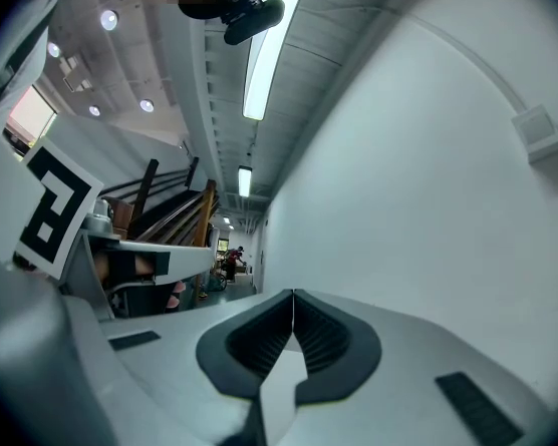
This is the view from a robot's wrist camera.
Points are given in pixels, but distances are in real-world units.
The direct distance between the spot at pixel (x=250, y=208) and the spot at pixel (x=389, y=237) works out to 3.9 meters.
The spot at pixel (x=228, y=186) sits 3.7 meters from the camera.
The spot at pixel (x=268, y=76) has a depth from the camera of 0.8 meters.
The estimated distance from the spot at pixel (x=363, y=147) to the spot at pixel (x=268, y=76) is 0.9 meters.
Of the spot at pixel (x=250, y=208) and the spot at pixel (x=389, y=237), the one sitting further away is the spot at pixel (x=250, y=208).
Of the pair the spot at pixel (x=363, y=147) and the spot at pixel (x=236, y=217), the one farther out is the spot at pixel (x=236, y=217).
